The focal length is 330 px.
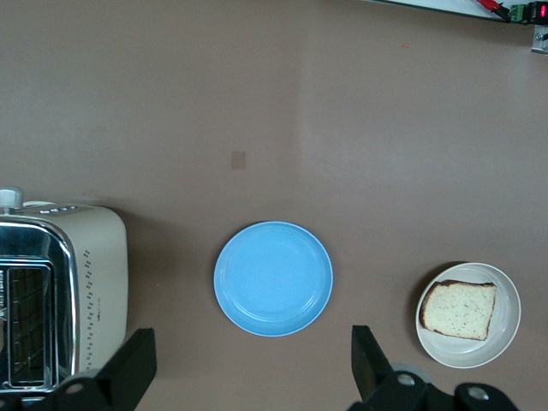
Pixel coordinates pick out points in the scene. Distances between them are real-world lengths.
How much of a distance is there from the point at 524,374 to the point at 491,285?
0.202 m

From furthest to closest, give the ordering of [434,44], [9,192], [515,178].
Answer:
[515,178] → [434,44] → [9,192]

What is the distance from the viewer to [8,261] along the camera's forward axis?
1.183 feet

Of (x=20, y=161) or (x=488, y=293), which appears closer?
(x=20, y=161)

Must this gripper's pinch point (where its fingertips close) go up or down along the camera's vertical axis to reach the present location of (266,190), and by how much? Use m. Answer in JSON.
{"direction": "up", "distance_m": 0.094}

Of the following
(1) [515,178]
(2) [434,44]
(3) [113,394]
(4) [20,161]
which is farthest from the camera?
(1) [515,178]

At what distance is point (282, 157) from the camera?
21.89 inches

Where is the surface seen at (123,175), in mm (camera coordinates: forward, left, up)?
(537, 249, 54)

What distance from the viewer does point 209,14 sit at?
0.523 meters

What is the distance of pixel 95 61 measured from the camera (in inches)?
20.30

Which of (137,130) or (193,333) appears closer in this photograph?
(137,130)

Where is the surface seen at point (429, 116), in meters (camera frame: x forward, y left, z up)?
(0.570, -0.264, 0.161)

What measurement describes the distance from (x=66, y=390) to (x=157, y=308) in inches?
19.53

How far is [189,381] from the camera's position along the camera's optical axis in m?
0.581

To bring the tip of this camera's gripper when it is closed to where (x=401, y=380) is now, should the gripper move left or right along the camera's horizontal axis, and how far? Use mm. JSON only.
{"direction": "right", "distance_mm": 50}

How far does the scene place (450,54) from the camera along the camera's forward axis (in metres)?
0.562

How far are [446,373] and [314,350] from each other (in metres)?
0.260

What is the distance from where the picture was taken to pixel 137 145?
0.534 m

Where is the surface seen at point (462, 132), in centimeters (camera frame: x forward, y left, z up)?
(57.7, -32.6, 13.5)

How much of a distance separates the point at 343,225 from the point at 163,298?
0.334 meters

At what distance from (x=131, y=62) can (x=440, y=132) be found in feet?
1.729

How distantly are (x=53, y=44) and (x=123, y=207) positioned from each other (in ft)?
0.888

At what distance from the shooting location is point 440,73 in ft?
1.849

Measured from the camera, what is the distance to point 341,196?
1.874 feet

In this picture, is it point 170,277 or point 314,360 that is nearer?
point 170,277

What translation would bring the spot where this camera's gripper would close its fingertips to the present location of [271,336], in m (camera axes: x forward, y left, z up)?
(0.399, -0.002, -0.153)

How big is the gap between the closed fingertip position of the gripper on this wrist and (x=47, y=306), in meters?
0.330
